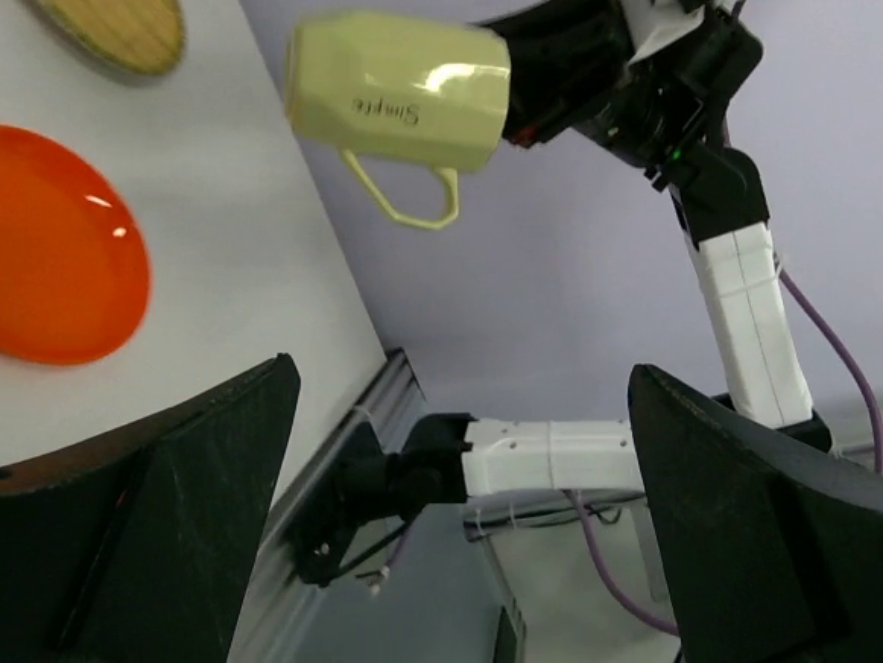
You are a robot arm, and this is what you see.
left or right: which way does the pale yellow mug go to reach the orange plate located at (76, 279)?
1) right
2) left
2) left
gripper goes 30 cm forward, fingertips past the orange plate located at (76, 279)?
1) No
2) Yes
2) Yes
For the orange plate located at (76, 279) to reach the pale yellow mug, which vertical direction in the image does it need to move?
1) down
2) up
2) up
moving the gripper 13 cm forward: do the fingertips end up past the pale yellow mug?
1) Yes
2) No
2) No
